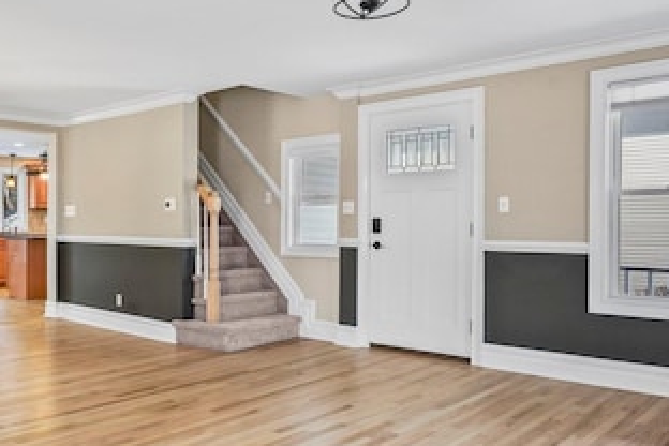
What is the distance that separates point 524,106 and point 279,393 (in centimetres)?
295

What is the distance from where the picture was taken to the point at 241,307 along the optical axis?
6509 millimetres

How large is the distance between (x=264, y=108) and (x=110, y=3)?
11.4ft

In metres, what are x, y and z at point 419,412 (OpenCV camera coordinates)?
(0.49, 1.18, 4.15)

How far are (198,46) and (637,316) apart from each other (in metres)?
3.68

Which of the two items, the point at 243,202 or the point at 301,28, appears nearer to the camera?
the point at 301,28

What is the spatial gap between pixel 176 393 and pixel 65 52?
2.72 metres

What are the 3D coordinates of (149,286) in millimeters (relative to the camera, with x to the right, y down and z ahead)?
(-1980, 670, 6595)

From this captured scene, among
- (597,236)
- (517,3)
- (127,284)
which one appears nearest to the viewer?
(517,3)

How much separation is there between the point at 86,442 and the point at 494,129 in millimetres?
3936

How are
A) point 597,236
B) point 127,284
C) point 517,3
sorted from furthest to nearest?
point 127,284
point 597,236
point 517,3

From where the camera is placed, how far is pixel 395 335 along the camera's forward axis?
238 inches

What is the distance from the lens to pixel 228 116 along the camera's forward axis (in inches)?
293

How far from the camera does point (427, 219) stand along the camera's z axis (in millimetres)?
5893

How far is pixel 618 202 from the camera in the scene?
5.05 meters

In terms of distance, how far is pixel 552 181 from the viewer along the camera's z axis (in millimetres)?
5304

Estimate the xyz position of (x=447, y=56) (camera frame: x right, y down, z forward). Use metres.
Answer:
(0.84, -1.31, 5.31)

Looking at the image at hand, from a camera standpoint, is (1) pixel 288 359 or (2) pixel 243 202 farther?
(2) pixel 243 202

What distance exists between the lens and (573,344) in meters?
5.21

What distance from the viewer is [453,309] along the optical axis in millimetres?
5758

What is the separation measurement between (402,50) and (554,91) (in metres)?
1.21

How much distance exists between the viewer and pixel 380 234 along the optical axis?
6.16 metres

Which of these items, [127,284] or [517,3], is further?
[127,284]
